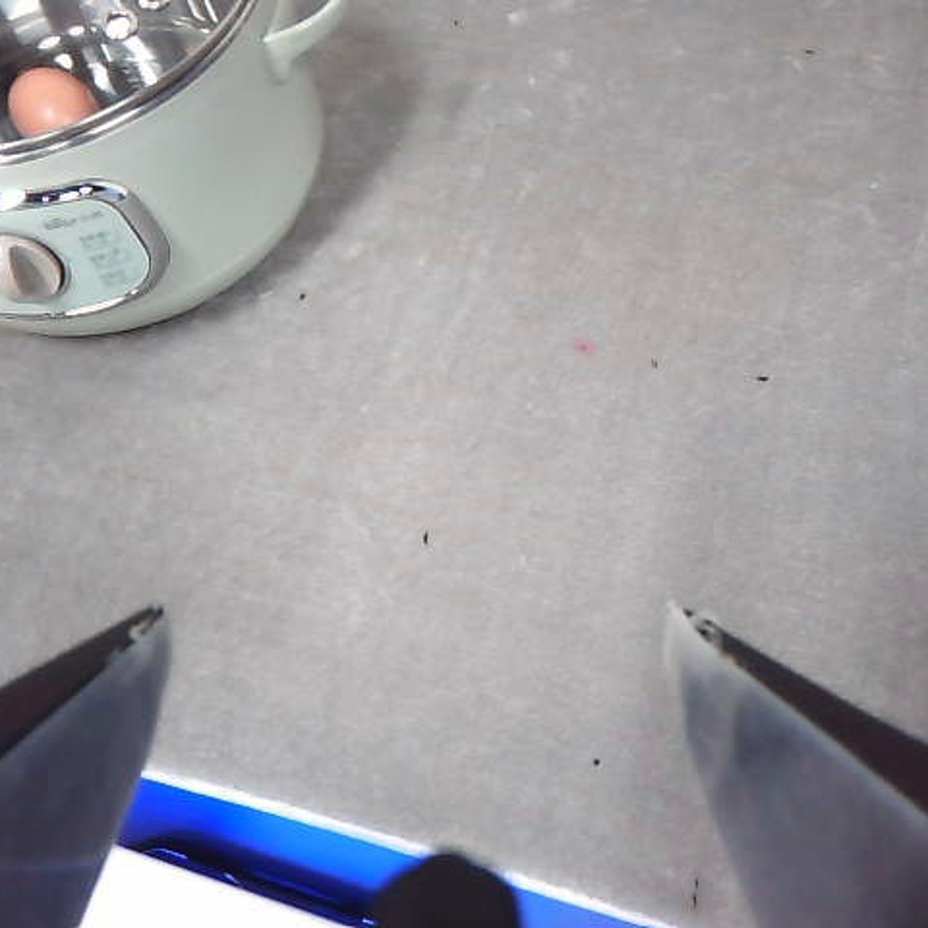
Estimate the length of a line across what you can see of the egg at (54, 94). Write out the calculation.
Real size: about 4.1 cm
Endpoints: (10, 111), (85, 84)
Size in pixels = sqrt((85 - 10)^2 + (111 - 84)^2) = 80 px
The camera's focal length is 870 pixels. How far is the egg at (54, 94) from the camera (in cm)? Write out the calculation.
Distance = focal length * real size / size in pixels = 870 * 4.1 / 80 = 44.6 cm
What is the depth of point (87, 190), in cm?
37.2
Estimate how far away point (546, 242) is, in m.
0.48
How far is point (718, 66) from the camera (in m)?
0.53
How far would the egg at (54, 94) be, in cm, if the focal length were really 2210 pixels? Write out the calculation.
Distance = focal length * real size / size in pixels = 2210 * 4.1 / 80 = 113.3 cm
